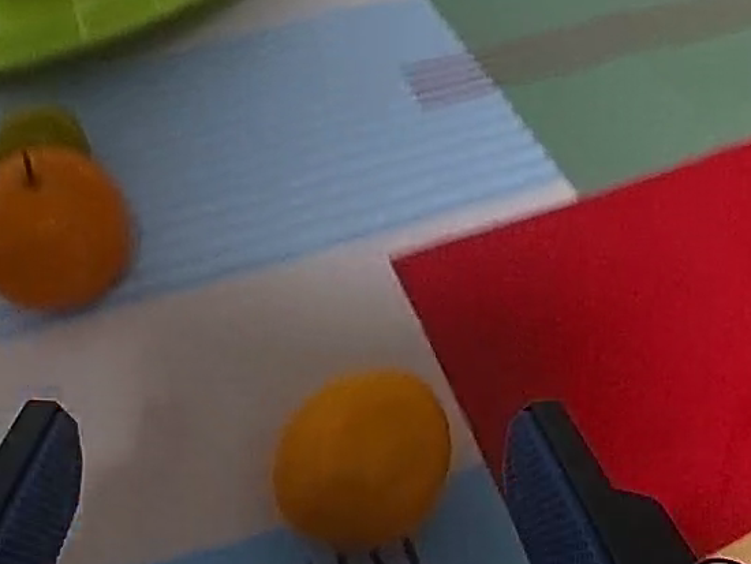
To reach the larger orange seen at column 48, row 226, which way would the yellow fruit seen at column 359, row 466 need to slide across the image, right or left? Left.
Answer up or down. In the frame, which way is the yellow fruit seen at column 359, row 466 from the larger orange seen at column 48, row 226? Down.
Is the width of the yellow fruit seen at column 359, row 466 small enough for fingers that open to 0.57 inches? No.
